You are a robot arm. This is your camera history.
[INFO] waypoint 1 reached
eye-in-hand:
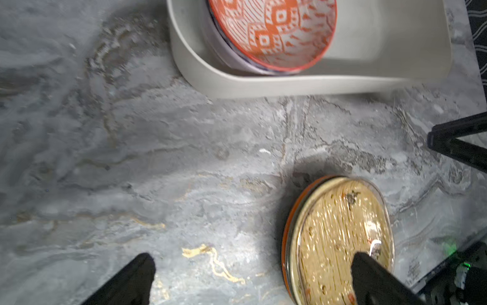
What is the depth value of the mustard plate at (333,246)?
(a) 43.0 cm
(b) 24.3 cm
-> b
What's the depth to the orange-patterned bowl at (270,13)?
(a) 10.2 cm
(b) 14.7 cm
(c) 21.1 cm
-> c
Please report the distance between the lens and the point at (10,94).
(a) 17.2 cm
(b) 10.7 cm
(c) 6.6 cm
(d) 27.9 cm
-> a
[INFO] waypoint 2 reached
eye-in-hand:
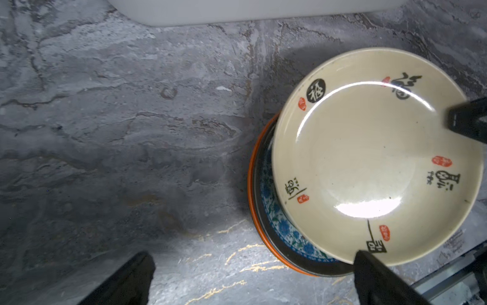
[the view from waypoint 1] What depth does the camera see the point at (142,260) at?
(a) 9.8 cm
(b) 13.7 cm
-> a
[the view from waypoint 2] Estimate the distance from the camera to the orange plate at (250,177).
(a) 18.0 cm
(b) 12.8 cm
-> a
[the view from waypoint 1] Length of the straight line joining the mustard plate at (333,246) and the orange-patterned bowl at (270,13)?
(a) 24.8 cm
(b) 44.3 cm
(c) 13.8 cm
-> a
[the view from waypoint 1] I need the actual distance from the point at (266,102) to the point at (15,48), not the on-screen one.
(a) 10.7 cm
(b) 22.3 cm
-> b
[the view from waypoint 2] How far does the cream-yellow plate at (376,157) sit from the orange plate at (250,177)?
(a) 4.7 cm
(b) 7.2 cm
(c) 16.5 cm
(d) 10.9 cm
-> d
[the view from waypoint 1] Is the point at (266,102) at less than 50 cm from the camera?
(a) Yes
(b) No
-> a
